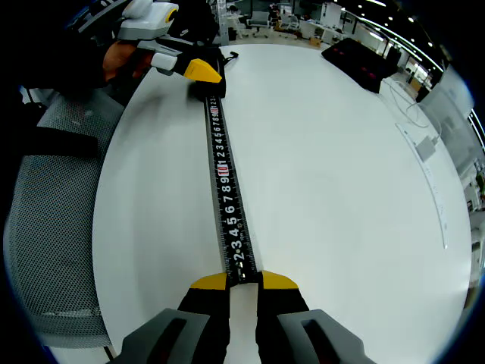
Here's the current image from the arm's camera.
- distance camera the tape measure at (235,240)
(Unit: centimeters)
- approximately 11.6cm
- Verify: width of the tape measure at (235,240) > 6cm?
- no
